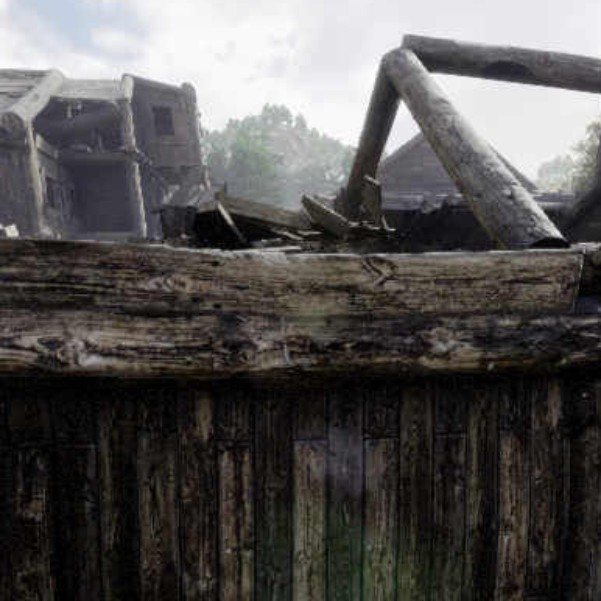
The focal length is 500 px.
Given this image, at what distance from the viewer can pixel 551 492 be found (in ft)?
10.7

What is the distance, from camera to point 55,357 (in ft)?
9.20

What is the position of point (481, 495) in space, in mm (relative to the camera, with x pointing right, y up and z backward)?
(1254, -1350, -3214)

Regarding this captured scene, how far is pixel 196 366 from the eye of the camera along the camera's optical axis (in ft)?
9.59

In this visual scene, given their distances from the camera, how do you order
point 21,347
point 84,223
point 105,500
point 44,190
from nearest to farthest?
1. point 21,347
2. point 105,500
3. point 44,190
4. point 84,223

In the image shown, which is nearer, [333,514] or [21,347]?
[21,347]

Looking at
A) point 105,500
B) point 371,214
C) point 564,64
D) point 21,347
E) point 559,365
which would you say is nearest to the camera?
point 21,347

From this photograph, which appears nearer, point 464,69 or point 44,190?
point 464,69

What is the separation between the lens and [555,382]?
330 cm

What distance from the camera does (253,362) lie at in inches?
116

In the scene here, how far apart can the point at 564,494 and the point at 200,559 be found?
2.54 m

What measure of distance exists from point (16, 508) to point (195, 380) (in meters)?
1.26

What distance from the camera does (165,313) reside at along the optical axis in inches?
118

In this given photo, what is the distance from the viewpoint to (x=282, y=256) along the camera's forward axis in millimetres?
3130

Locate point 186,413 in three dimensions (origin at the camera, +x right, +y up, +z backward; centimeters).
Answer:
(-70, -71, -303)

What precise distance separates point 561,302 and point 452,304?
30.3 inches

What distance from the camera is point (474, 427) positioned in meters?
3.23

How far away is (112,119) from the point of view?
18.2 metres

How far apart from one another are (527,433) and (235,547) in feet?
6.93

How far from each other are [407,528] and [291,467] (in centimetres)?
91

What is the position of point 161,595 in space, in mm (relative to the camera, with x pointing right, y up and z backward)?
(-889, -1882, -2965)

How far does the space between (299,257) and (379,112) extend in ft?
20.2

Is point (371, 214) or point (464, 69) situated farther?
point (464, 69)
